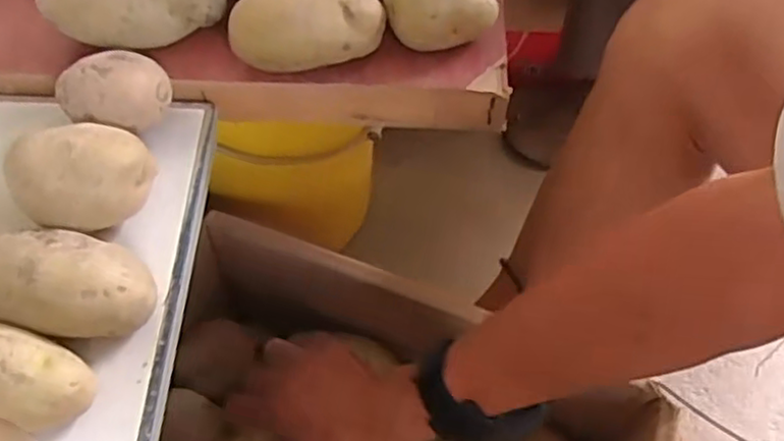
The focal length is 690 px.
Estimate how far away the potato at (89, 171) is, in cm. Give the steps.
Endpoints: (4, 173), (157, 173)
Physical span ≈ 8.3 cm
Span in the image = 157 − 4 = 153 px
Distance from the camera = focal length × physical span / span in the image = 690 × 8.3 / 153 = 37.4 cm
